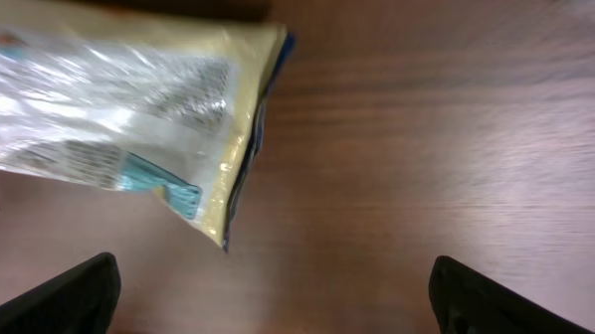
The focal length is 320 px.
The three-part move needed to put the fingertips on the packet seen at x=111, y=99 is 10 centimeters to the left, 2 centimeters up and 12 centimeters forward.
